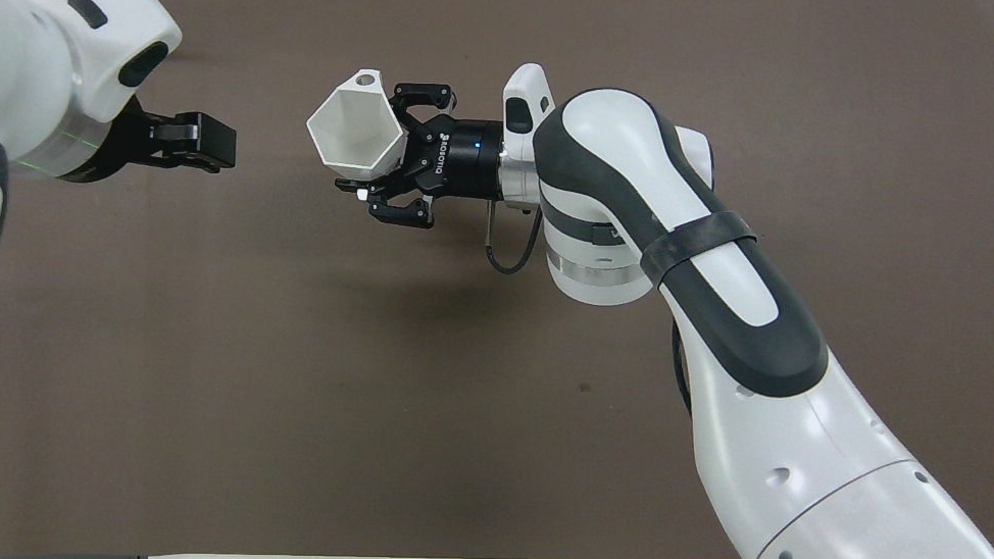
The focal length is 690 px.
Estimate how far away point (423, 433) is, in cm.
83.6
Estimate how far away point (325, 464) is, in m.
0.827
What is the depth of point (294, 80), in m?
0.871
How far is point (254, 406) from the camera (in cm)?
83.8
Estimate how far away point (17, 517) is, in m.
0.806
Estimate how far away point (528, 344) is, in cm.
84.1
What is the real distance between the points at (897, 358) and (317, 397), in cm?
70.2
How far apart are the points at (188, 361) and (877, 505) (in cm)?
72.7
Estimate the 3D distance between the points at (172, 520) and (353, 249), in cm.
38.2
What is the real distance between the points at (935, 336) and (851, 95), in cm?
31.1
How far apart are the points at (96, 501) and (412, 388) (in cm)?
39.1
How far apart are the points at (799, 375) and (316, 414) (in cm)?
60.2
